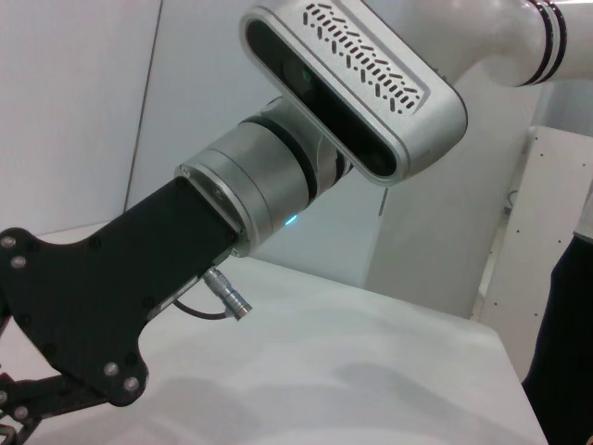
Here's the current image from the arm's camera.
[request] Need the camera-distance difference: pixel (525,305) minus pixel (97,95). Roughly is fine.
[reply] ~0.99 m.
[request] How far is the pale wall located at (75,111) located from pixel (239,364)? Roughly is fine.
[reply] ~0.41 m.
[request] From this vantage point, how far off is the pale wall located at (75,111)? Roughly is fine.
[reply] ~0.71 m.
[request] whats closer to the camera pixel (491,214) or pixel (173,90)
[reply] Pixel (173,90).
